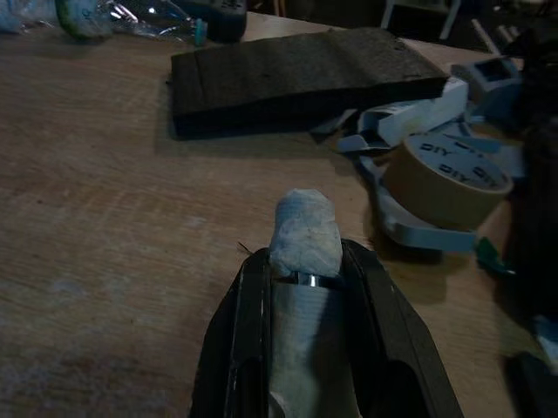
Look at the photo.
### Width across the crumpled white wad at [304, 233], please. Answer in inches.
0.7 in

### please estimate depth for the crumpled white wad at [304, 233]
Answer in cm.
9.9 cm

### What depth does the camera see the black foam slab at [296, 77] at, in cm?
29.2 cm

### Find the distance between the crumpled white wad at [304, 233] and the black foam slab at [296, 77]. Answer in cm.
22.4 cm

